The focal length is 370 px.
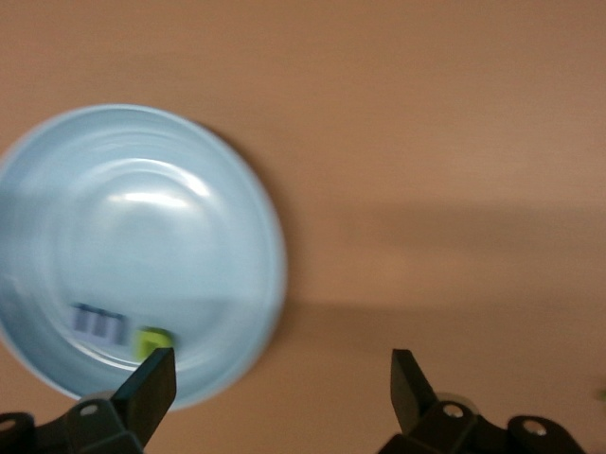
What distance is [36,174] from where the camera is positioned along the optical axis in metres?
0.241

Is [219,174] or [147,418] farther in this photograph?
[219,174]

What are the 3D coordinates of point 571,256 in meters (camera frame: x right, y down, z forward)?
(0.180, 0.018, 0.247)

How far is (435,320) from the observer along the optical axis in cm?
25.6

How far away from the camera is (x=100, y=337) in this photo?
25.4 cm

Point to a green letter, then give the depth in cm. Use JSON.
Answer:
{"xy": [151, 339], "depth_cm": 25.3}

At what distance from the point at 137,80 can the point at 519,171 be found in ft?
0.858

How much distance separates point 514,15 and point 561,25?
3.0 centimetres

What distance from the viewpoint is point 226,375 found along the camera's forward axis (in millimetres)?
234

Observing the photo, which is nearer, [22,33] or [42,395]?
[22,33]

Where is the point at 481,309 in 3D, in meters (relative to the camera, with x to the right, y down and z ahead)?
(0.122, 0.055, 0.254)

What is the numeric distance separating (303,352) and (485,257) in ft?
0.467

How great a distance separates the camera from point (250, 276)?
0.807 ft

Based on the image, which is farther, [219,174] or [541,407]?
[541,407]

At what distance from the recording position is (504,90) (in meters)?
0.235

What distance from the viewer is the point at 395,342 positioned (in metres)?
0.259

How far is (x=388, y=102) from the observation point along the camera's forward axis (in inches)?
9.42

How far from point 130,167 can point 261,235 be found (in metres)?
0.101
